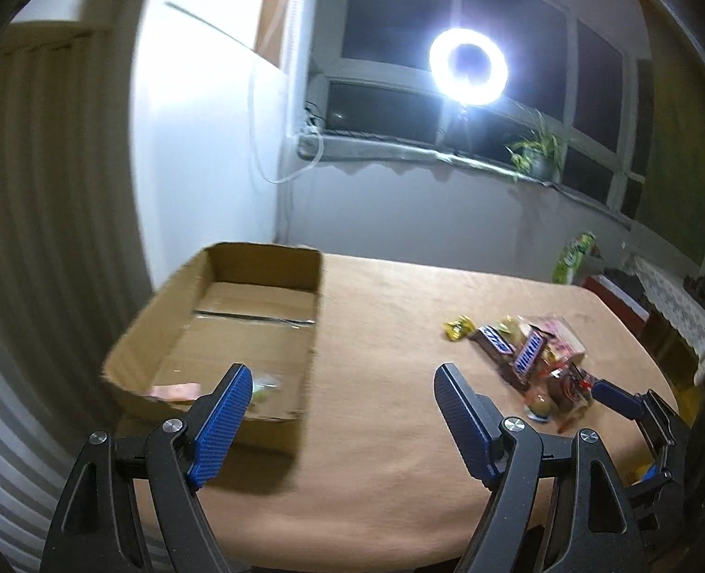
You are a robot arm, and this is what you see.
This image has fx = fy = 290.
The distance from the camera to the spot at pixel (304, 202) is 86.2 cm.
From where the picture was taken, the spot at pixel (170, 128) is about 23.3 cm away.
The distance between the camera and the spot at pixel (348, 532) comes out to 14.2 cm.
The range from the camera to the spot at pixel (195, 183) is 32.9 cm.
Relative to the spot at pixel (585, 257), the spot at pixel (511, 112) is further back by 42.0 cm.
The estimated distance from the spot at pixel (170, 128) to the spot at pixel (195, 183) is 10.3 cm.
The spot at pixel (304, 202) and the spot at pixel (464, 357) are 70.6 cm apart.
